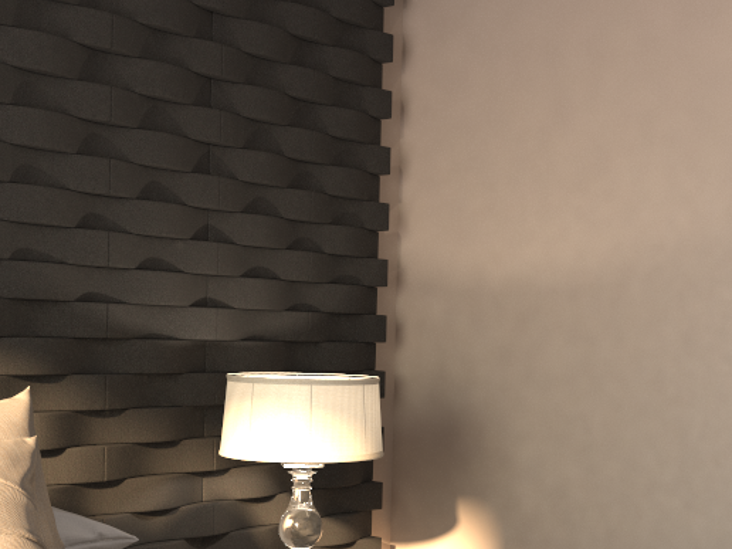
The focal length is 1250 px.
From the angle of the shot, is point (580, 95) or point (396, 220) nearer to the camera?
point (580, 95)

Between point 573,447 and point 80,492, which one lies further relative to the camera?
point 573,447

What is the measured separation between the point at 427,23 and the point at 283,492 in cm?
178

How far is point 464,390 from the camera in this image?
4447mm

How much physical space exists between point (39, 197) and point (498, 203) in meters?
1.62

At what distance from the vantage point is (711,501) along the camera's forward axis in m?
3.77

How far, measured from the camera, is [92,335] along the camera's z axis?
11.7ft

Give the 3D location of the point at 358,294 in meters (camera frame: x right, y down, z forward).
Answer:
(-0.02, 0.07, 4.38)

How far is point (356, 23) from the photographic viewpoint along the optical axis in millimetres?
4413

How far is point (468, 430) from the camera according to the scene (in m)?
4.42

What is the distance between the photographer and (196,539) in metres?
3.87

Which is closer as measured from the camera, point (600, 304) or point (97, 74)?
point (97, 74)

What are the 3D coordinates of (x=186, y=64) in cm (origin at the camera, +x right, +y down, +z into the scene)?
(-52, -61, 385)

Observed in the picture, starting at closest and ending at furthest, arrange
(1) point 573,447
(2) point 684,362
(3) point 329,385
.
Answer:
(3) point 329,385 → (2) point 684,362 → (1) point 573,447

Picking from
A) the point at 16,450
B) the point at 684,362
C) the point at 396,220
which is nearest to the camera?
the point at 16,450

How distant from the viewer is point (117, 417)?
3645mm

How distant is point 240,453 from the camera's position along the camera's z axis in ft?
11.3

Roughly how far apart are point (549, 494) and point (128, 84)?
1.87 meters

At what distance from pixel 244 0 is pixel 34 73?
802 millimetres

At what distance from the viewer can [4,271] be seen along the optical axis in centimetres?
338

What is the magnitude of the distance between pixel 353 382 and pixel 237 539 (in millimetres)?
813

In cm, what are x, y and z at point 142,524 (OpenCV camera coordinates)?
(-64, 73, 371)

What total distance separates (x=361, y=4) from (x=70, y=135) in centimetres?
129
